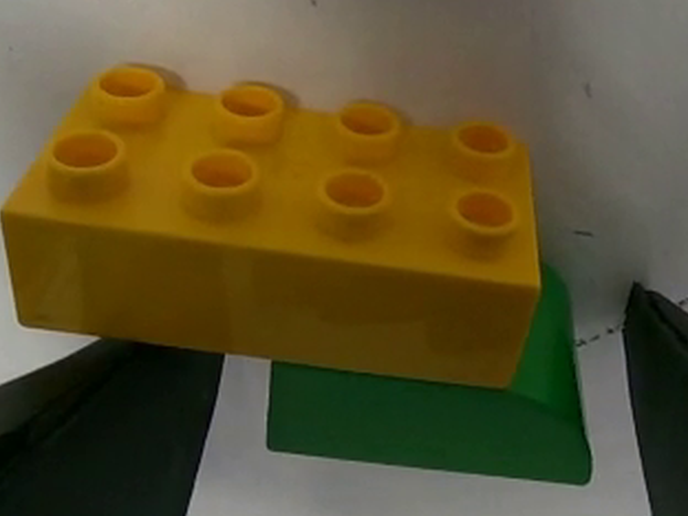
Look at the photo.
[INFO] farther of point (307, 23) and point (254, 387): point (254, 387)
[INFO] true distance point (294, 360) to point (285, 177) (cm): 2.4
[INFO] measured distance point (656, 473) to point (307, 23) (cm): 8.2
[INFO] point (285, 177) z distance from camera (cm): 11.3
